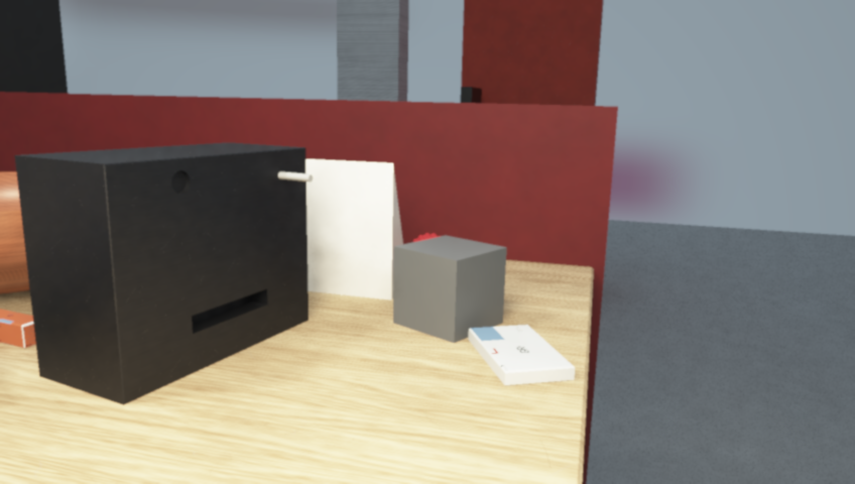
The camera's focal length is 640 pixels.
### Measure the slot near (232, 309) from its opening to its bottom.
1.3 centimetres

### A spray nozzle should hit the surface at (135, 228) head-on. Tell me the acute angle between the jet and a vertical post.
90 deg

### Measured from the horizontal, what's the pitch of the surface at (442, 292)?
90 deg

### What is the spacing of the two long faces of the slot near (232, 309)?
1.1 centimetres

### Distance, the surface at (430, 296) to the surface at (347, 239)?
10.9 centimetres

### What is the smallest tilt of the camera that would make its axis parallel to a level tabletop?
12 deg

